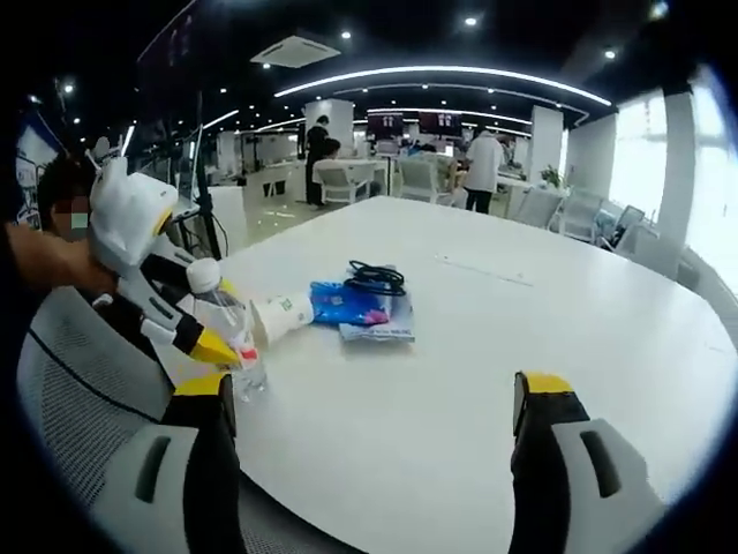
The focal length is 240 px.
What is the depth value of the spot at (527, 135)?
4.35 meters
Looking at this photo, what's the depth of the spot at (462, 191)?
2.54 meters
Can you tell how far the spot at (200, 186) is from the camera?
0.67 meters
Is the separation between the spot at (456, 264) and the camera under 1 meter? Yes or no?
yes
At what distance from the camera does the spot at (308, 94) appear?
4.78 meters
